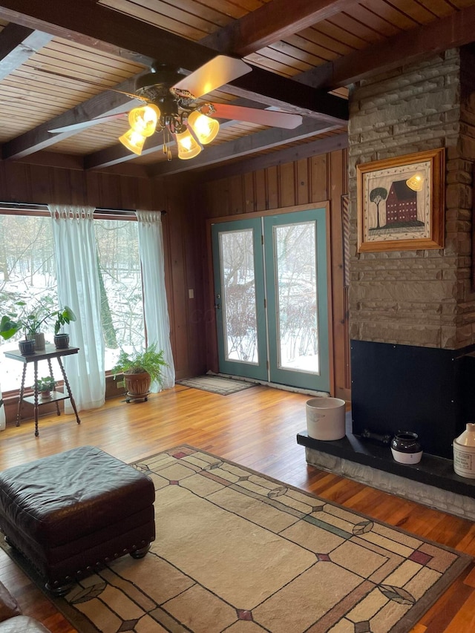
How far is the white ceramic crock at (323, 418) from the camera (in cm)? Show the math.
Edge pixels: (325, 396), (325, 441)
True size ≈ 30.6 cm
Size in pixels = 441 − 396 = 45 px
Focal length ≈ 480 px
Distance = focal length × true size / size in pixels = 480 × 30.6 / 45 = 326.4 cm
